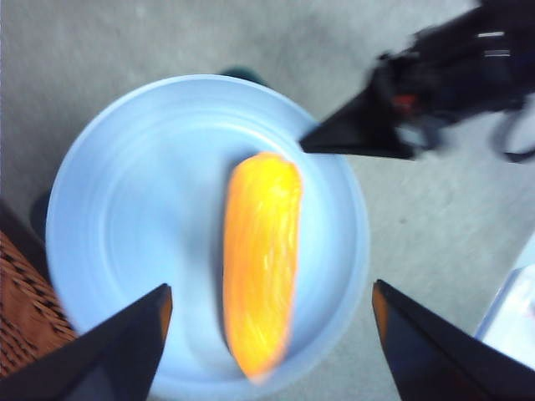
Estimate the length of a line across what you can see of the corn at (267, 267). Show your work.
Physical span ≈ 4.5 cm
Endpoints: (223, 264), (296, 269)
Apparent span = √((296 - 223)² + (269 - 264)²) = 73 px
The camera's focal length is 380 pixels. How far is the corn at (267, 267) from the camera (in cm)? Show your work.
Depth = focal length × physical span / apparent span = 380 × 4.5 / 73 = 23.4 cm
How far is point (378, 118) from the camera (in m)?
0.256
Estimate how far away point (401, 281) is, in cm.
39.8
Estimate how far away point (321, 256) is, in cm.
27.6
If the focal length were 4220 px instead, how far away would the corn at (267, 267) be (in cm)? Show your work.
Depth = focal length × physical span / apparent span = 4220 × 4.5 / 73 = 260.1 cm
